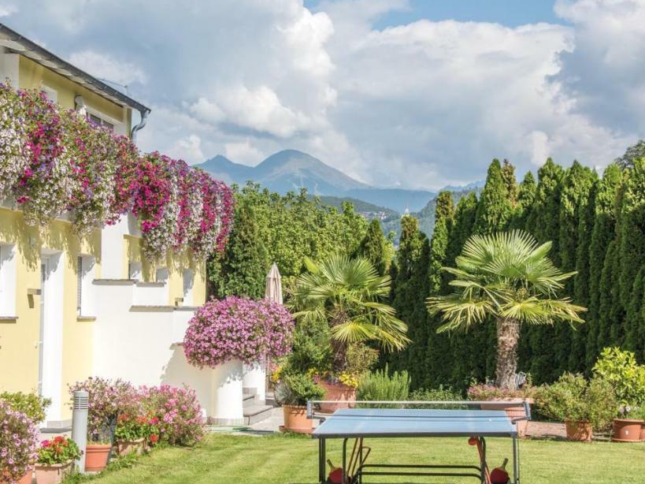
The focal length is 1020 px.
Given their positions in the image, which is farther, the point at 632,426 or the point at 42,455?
the point at 632,426

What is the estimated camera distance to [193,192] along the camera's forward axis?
22.0 m

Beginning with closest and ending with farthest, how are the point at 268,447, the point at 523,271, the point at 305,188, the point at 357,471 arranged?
the point at 357,471
the point at 268,447
the point at 523,271
the point at 305,188

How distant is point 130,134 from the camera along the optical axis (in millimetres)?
24934

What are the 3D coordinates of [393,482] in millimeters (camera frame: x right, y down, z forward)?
(835, 2835, 12072)

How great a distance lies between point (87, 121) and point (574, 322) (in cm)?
1188

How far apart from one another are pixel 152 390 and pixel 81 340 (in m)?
3.12

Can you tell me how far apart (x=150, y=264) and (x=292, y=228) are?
1485 centimetres

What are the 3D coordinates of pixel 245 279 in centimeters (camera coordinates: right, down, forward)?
(-209, 101, 2774)

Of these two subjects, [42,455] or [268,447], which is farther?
[268,447]

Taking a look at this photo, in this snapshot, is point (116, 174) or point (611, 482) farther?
point (116, 174)

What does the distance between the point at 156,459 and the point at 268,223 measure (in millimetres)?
23114

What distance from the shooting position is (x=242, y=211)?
28.4 meters

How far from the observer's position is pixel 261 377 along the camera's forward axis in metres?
24.0

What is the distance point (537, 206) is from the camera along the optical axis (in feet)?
78.4

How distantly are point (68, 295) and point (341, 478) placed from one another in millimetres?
7885

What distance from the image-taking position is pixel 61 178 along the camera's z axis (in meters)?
14.2

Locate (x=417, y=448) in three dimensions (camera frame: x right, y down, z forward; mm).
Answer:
(1430, 3093, 15392)

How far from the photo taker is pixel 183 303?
25091mm

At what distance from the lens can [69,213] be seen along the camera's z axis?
53.0 ft

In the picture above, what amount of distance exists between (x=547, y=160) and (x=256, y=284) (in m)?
8.53

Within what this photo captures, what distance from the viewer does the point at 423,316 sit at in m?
26.4

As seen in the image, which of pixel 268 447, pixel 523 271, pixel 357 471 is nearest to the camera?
pixel 357 471
